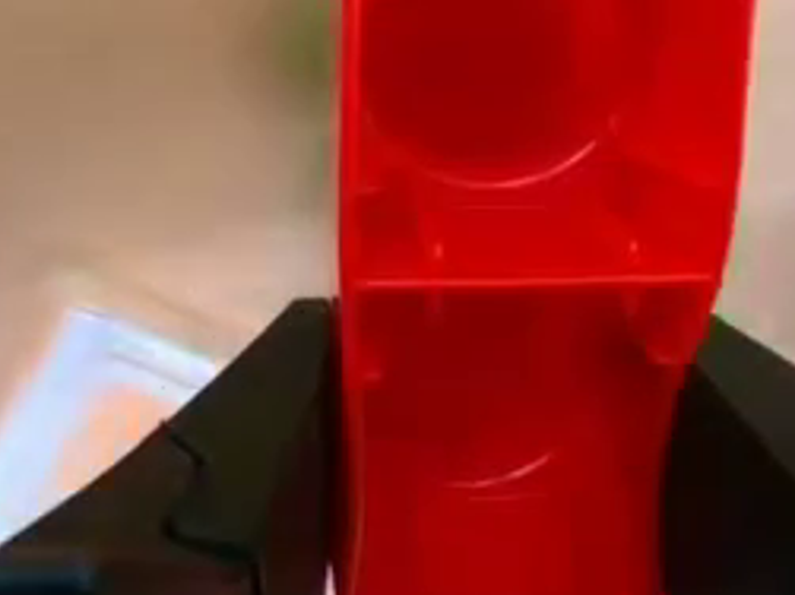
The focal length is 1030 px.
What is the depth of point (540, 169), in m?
0.082
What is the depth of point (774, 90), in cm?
19.1
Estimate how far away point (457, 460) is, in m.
0.084
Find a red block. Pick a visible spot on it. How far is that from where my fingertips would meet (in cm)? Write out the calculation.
Where the fingertips would meet: pixel (471, 337), depth ≈ 11.0 cm
Red block: pixel (546, 26), depth ≈ 7.9 cm
Ahead = object depth - fingertip depth = 7.9 - 11.0 = -3.1 cm
Right of the fingertips ≈ 0.3 cm
Down from the fingertips ≈ -2.9 cm
Total distance = √(ahead² + right² + down²) = √((-3.1)² + 0.3² + (-2.9)²) = 4.3 cm
